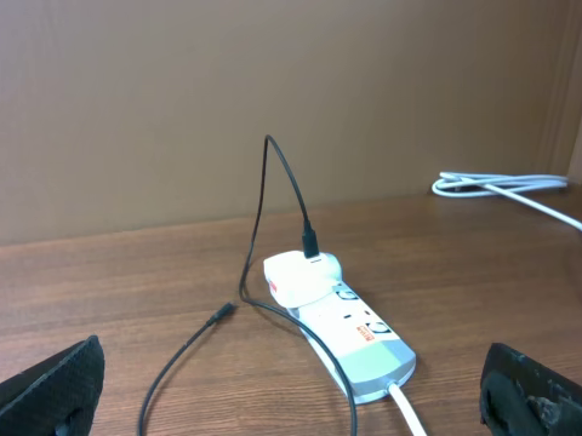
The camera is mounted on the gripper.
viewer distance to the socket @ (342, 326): 0.340m
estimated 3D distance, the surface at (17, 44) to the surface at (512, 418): 0.636m
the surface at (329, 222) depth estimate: 0.587m
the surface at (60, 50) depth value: 0.510m
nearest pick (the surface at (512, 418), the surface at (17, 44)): the surface at (512, 418)
